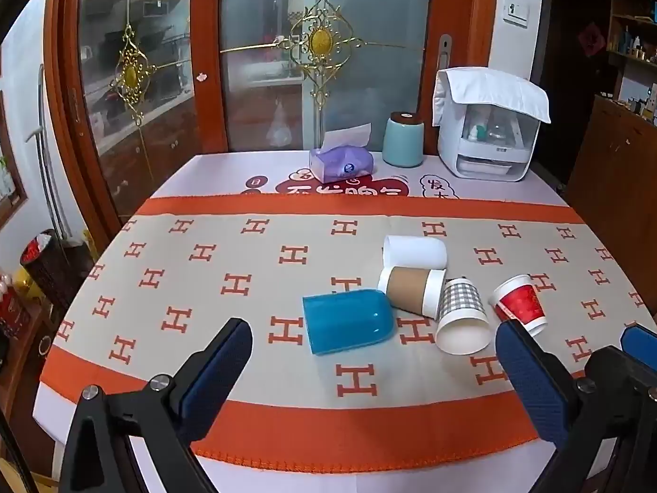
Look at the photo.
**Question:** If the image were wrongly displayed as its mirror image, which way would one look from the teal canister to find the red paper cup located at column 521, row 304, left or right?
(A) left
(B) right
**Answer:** A

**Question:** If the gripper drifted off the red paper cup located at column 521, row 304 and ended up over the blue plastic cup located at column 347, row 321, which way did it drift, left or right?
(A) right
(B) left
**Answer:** B

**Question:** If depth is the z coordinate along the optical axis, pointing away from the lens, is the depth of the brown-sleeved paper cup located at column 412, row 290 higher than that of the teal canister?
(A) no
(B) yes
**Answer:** A

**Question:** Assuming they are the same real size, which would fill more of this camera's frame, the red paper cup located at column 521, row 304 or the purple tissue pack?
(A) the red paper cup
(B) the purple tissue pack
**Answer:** A

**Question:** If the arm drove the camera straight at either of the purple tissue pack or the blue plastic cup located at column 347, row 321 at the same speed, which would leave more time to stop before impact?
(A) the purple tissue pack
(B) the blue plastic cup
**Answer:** A

